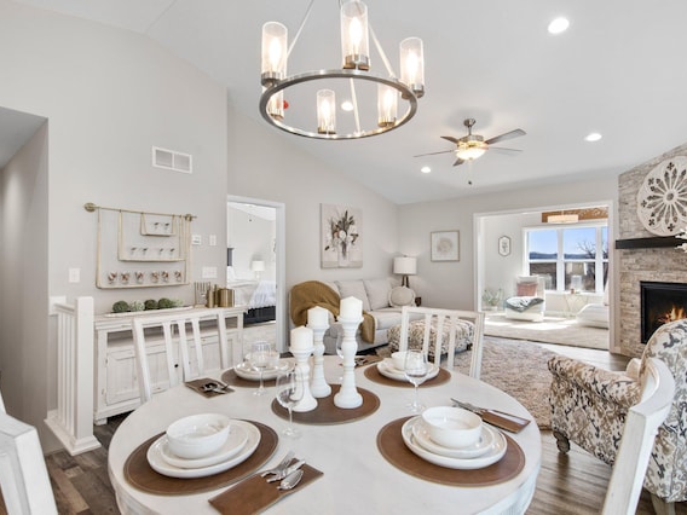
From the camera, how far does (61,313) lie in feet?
9.13

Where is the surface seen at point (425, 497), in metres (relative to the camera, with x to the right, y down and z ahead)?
(0.18, 0.53, 0.84)

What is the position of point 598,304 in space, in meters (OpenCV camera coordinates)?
(5.09, 0.93, 7.52)

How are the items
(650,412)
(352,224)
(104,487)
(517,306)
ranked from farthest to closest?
(517,306) > (352,224) > (104,487) > (650,412)

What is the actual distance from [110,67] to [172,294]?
2073 millimetres

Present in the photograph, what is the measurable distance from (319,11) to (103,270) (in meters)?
2.78

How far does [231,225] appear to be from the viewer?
27.7ft

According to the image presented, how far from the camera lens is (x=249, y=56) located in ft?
11.9

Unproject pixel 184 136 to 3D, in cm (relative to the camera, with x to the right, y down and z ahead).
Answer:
(-157, -120, 371)

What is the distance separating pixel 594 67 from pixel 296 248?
3.91 m

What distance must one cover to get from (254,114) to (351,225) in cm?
238

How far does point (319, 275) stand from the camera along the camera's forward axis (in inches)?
228

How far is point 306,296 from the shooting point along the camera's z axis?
5.11 metres

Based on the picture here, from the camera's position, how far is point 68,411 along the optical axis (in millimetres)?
2652

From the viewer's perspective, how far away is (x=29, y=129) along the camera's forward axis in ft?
10.5

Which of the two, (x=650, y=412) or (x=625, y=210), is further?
(x=625, y=210)

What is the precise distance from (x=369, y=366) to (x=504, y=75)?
298 centimetres

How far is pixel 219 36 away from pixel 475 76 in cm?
236

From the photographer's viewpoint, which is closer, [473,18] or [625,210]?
[473,18]

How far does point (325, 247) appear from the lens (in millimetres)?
5855

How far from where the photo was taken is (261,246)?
8836 millimetres

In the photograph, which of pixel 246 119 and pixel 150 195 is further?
pixel 246 119

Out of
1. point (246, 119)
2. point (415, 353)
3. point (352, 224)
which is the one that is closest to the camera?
point (415, 353)
